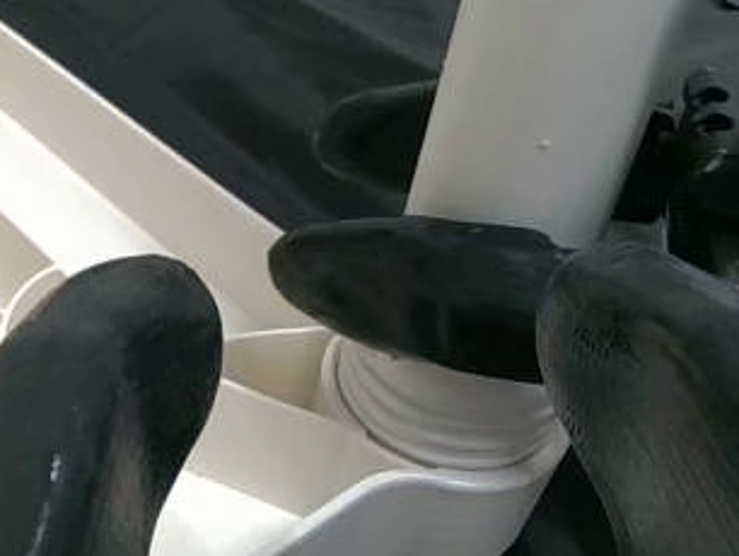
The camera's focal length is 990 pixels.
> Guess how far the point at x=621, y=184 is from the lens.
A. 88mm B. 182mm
B
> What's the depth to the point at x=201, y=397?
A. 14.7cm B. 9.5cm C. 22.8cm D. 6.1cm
B
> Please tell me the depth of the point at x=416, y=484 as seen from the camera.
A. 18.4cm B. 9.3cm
A
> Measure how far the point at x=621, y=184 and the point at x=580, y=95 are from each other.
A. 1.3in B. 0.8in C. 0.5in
A
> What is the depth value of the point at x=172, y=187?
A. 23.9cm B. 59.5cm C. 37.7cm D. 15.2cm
A
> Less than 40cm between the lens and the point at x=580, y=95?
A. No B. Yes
B
